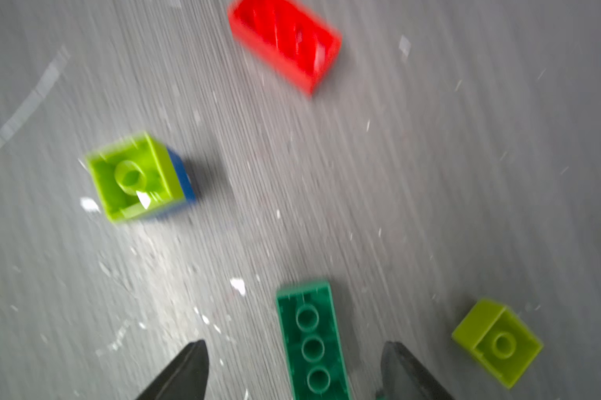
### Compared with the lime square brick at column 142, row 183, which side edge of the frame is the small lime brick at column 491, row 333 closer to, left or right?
right

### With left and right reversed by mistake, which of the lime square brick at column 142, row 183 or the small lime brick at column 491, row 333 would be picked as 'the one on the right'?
the lime square brick

